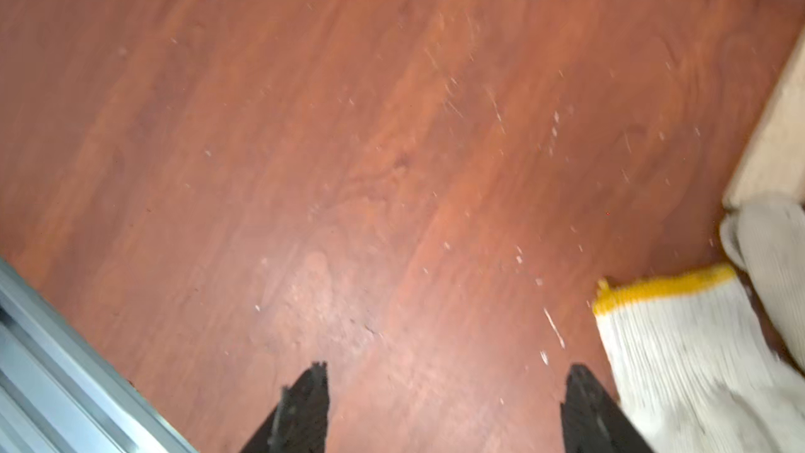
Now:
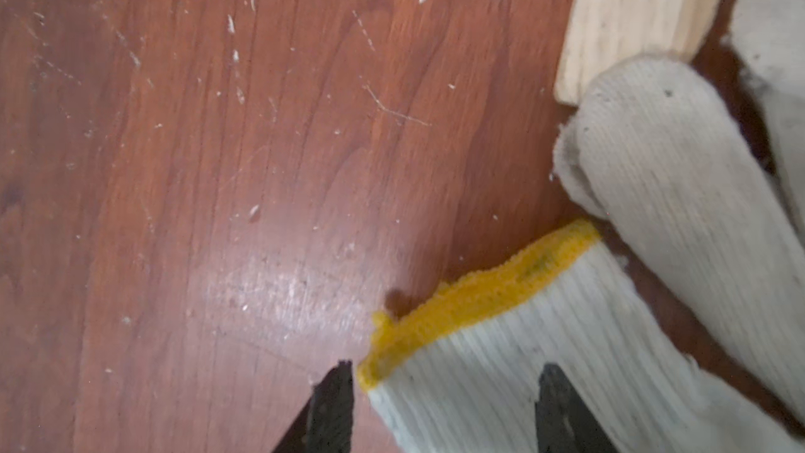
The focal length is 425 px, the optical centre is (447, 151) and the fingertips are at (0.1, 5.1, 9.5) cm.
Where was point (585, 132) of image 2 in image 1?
[741, 222]
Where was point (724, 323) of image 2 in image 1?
[797, 336]
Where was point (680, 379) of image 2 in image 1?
[767, 358]
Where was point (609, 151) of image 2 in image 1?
[752, 234]
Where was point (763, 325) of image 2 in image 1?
out of view
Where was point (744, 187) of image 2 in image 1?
out of view
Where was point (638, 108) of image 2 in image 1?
[771, 217]
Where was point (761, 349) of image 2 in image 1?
out of view
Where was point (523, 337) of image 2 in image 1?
[690, 310]
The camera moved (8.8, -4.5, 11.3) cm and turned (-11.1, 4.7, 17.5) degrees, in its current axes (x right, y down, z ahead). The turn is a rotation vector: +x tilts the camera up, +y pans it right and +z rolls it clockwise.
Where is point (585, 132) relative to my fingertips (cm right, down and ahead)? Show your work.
In image 1: (741, 222)
Lens distortion: small
Corrected for the turn = (741, 222) rotated by (11.1, -4.7, -17.5) degrees = (689, 57)
Disparity in x = 689 - 585 = 104 px
Pixels from centre = 689 - 447 = 242 px
Depth = (focal length × move right - pixels from centre × move ahead) / disparity = (425 × 8.8 - 242 × 11.3) / 104 = (3740 - 2734.6) / 104 = 1005.4 / 104 = 9.7 cm
Right of the camera = (x - centre x) × depth / focal length = (585 - 447) × 9.7 / 425 = 3.1 cm
Down from the camera = (y - centre y) × depth / focal length = (132 - 151) × 9.7 / 425 = -0.4 cm
Offset = (right, down, depth) - fingertips = (3.1, -0.4, 9.7) - (0.1, 5.1, 9.5) = (3.0, -5.5, 0.2) cm
Would closing now pinch that exact spot? no
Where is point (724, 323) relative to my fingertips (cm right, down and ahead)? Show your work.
In image 1: (797, 336)
Lens distortion: small
Corrected for the turn = (797, 336) rotated by (11.1, -4.7, -17.5) degrees = (754, 143)
Disparity in y = 143 - 323 = -180 px
Pixels from centre = 143 - 151 = -8 px
Depth = (focal length × move down - pixels from centre × move ahead) / disparity = (425 × (-4.5) - (-8) × 11.3) / (-180) = (-1912.5 - (-90.4)) / (-180) = -1822.1 / (-180) = 10.1 cm
Right of the camera ≈ 6.6 cm
Down from the camera ≈ 3.8 cm
Offset = (right, down, depth) - fingertips = (6.6, 3.8, 10.1) - (0.1, 5.1, 9.5) = (6.5, -1.3, 0.6) cm
Would closing now pinch that exact spot? no
